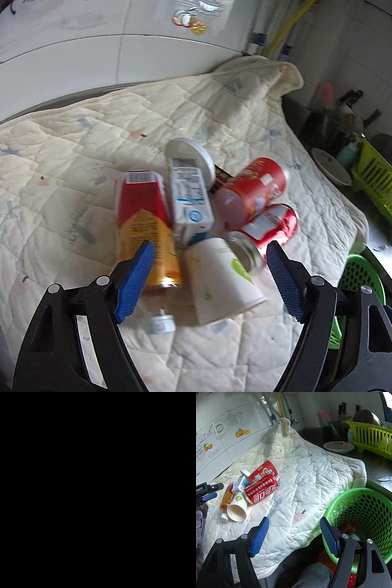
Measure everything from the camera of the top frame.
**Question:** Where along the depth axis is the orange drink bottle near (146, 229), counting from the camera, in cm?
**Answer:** 17.3cm from the camera.

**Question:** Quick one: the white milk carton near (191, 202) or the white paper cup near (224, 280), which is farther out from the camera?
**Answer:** Looks like the white milk carton.

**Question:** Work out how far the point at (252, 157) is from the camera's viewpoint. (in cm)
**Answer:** Depth: 42.4cm.

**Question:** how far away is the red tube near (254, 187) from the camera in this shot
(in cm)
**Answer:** It's roughly 23.9cm from the lens.

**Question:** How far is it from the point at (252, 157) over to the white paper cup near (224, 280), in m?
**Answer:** Around 0.336m, point to point.

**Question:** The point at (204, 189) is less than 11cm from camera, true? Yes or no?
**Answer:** no

